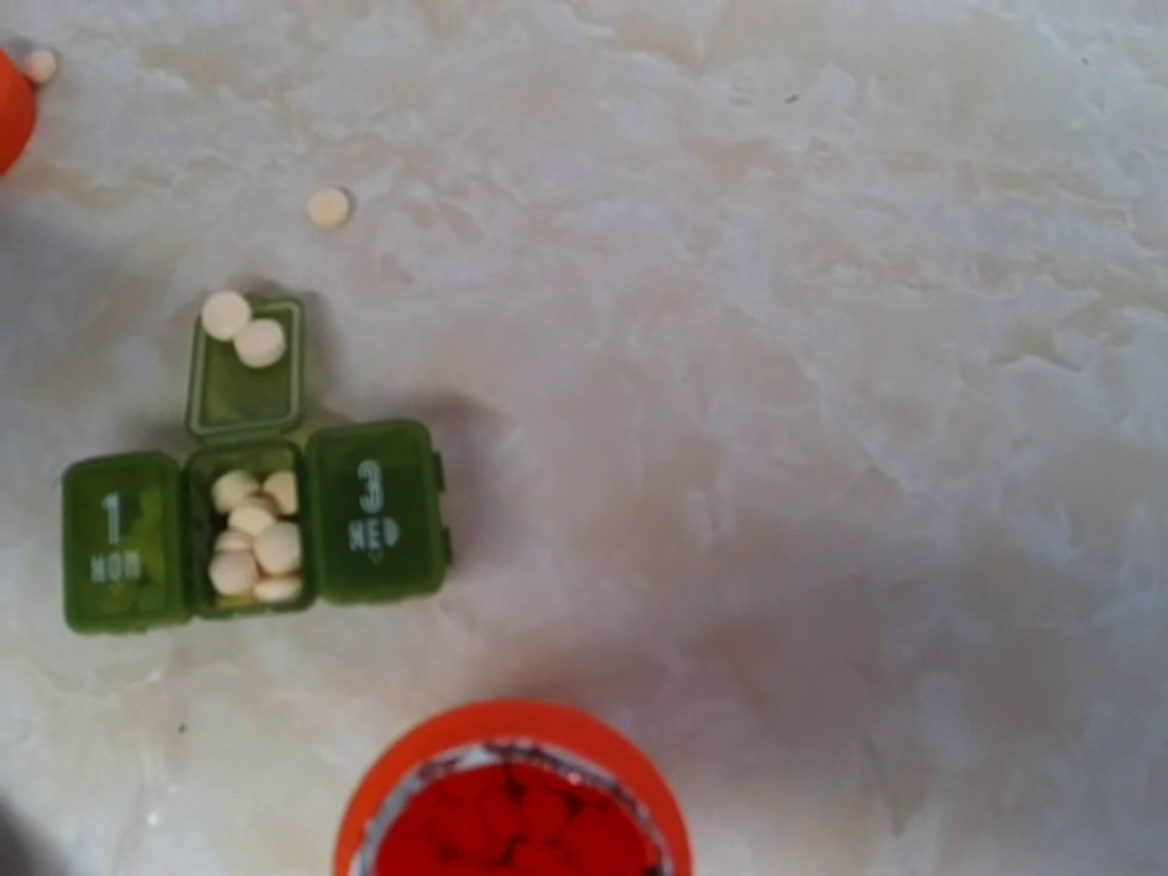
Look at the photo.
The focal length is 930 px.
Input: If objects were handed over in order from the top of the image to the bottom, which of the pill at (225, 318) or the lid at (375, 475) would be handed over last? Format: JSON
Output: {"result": "the lid"}
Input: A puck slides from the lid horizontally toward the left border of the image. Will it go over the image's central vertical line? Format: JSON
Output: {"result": "no"}
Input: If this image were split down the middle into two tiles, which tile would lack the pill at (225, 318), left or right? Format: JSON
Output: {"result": "right"}
